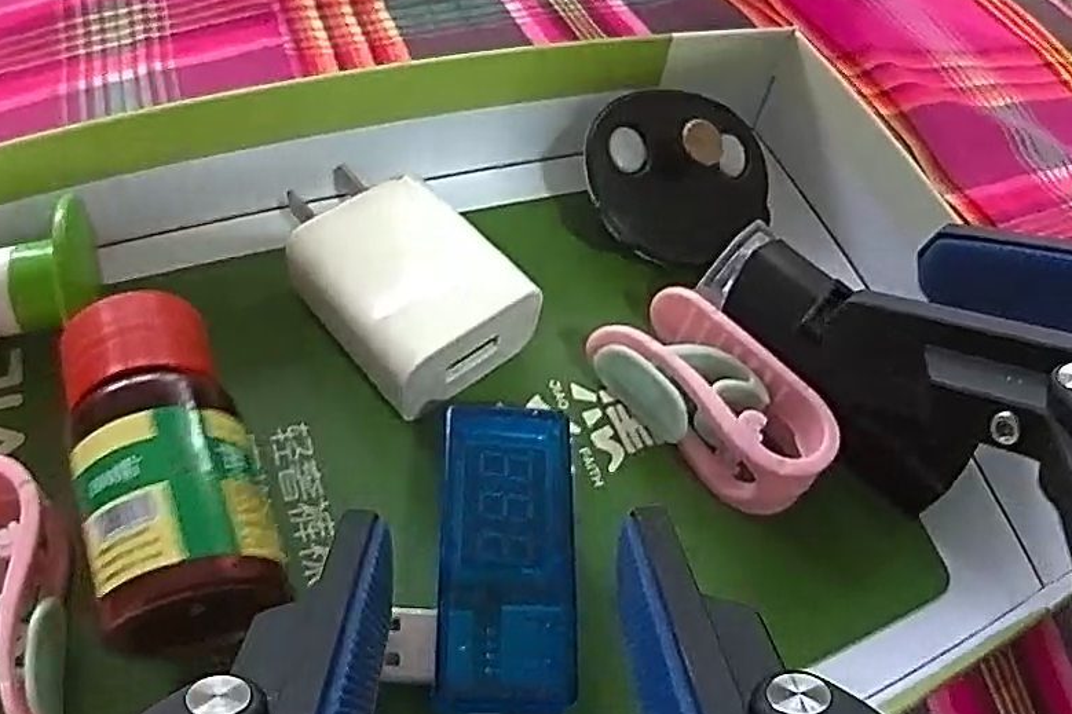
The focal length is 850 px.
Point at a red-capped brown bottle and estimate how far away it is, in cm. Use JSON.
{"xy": [164, 465], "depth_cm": 11.5}
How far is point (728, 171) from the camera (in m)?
0.182
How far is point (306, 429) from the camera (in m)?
0.155
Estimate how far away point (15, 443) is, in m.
0.145
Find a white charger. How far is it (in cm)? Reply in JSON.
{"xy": [413, 293], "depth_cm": 15.2}
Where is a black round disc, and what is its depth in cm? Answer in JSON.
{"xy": [670, 178], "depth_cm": 17.9}
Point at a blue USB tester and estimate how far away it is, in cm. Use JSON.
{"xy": [507, 561], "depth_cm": 12.9}
